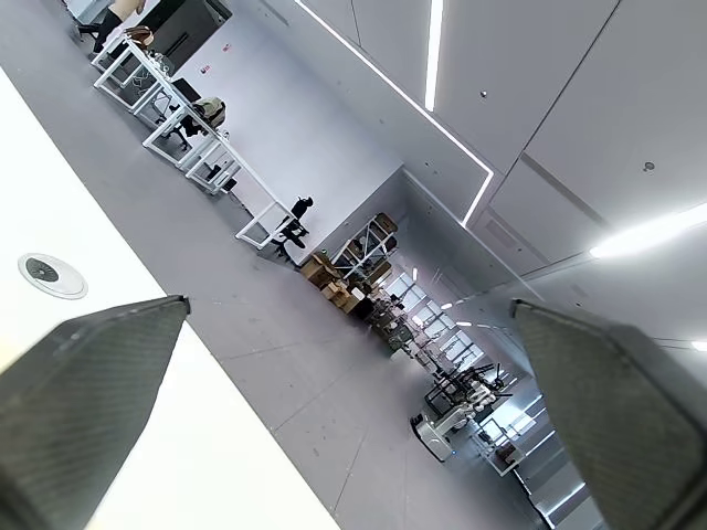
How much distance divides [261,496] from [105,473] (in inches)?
11.92

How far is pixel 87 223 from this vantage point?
0.425 m

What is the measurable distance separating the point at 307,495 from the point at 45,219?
41.8cm

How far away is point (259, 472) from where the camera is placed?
13.23 inches

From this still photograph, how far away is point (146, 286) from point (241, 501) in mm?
280

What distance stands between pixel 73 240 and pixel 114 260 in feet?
0.150

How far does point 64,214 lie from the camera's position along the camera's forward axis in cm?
40.1

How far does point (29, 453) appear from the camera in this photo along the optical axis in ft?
0.153

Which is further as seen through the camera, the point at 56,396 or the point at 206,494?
the point at 206,494

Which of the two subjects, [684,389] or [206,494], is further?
[206,494]

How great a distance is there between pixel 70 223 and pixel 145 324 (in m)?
0.435

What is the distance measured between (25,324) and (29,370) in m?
0.290

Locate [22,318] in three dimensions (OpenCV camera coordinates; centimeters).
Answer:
(-25.5, 2.7, 25.7)

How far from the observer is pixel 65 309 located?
0.298m

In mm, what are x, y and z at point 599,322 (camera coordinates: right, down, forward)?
(48, 8, 65)

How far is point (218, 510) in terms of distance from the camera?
268 millimetres

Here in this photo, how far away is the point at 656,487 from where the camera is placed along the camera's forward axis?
5.0 cm

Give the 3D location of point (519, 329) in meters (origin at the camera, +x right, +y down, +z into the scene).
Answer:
(0.046, 0.013, 0.092)

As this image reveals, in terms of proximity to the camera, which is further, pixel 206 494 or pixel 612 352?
pixel 206 494

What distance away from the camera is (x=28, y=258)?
30.6cm

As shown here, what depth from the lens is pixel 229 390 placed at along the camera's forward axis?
39.2cm
